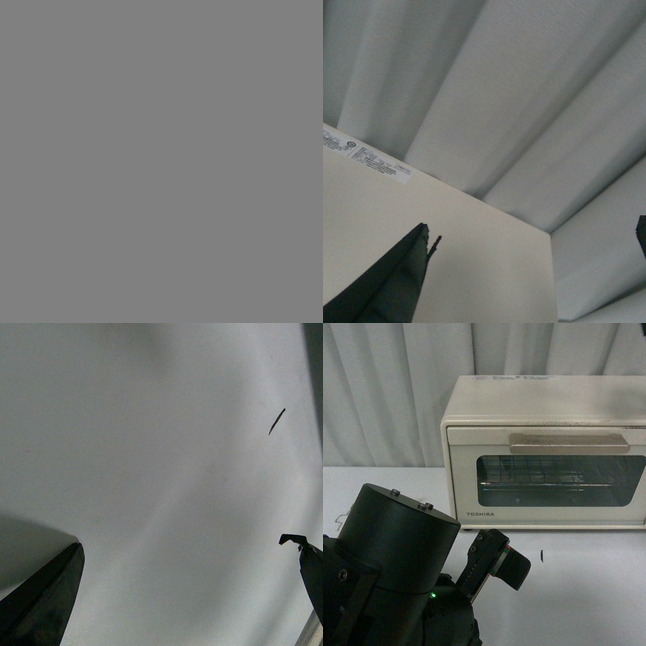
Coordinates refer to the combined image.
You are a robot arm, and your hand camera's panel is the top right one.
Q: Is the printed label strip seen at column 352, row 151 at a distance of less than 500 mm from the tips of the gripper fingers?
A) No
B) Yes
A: B
